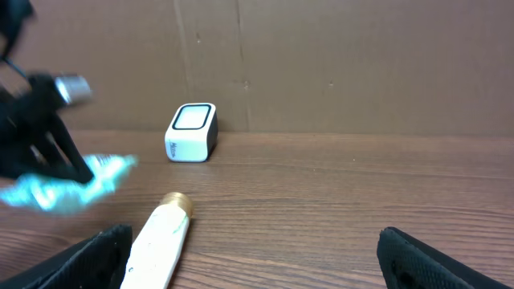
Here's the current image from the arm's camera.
[request] gripper pushed 7.8 inches where it points... still short of the white tube?
Options: Yes | No
[reply] No
[request] How far is the white barcode scanner in front of your fingers, counting only the gripper's forward direction?
Options: 5.0 inches | 16.2 inches | 2.8 inches | 9.0 inches
[reply] 16.2 inches
[request] Which way should you move, and how far in each direction, so you point directly at the white tube?
Options: 4.4 inches to the left, 6.2 inches up | 4.4 inches to the right, 6.2 inches down | 4.4 inches to the right, 6.2 inches up | 4.4 inches to the left, 6.2 inches down
[reply] 4.4 inches to the left, 6.2 inches down
[request] State whether the white barcode scanner appears left or right of the gripper.
Options: left | right
[reply] left
